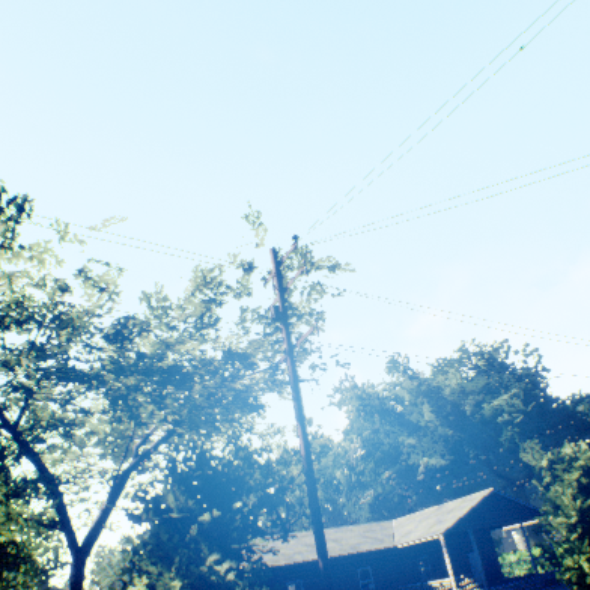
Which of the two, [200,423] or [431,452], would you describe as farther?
[431,452]

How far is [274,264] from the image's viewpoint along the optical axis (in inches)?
524

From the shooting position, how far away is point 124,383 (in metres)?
12.3

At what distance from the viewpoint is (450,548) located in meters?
31.7

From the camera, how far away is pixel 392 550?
29.6 m

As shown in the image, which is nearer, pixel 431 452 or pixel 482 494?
pixel 482 494

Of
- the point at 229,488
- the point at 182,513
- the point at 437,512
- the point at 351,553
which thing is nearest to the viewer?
the point at 182,513

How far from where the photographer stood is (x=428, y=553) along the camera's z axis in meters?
30.7

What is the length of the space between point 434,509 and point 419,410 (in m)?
44.9

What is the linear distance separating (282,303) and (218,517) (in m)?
5.73

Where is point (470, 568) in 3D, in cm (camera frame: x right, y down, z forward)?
(1269, 1984, 3153)

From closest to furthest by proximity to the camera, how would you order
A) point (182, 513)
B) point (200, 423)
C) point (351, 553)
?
point (182, 513) → point (200, 423) → point (351, 553)

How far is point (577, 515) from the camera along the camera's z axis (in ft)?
41.2

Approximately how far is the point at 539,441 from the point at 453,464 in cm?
1456

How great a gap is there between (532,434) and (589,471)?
62150 mm

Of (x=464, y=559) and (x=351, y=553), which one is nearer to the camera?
(x=351, y=553)

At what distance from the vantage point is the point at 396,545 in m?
28.4

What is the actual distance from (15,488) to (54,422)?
2497 millimetres

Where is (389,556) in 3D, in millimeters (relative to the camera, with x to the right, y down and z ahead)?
(6199, 17293, 29227)

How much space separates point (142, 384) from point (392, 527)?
27665mm

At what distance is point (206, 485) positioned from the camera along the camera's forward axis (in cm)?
918

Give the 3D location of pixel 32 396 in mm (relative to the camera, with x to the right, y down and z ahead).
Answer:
(-5930, 2411, 11237)

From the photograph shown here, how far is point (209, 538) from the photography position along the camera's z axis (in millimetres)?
7271
